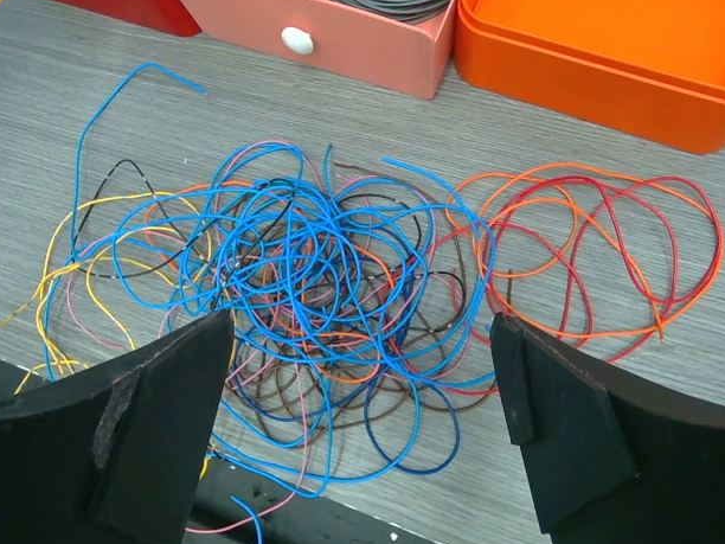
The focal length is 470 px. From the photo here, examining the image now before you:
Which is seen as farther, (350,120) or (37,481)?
(350,120)

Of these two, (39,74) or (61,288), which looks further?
(39,74)

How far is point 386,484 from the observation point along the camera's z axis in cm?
27.1

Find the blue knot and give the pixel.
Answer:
[308,274]

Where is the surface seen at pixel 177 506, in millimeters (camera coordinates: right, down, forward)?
(-45, 57, 111)

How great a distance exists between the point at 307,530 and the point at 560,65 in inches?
12.18

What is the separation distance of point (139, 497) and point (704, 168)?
33.4 centimetres

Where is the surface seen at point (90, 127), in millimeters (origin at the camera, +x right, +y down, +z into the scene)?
(-205, -109, 351)

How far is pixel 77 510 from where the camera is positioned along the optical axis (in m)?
0.075

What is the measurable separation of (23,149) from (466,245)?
1.115ft

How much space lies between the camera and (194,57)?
0.349 m

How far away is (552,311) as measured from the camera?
0.276 metres

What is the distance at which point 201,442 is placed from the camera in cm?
12.5

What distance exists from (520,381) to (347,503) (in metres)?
0.186

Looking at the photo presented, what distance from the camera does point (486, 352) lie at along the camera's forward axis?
277 mm

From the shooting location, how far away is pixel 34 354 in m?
0.321

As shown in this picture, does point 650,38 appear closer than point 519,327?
No

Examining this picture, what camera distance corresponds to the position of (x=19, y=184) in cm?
35.0
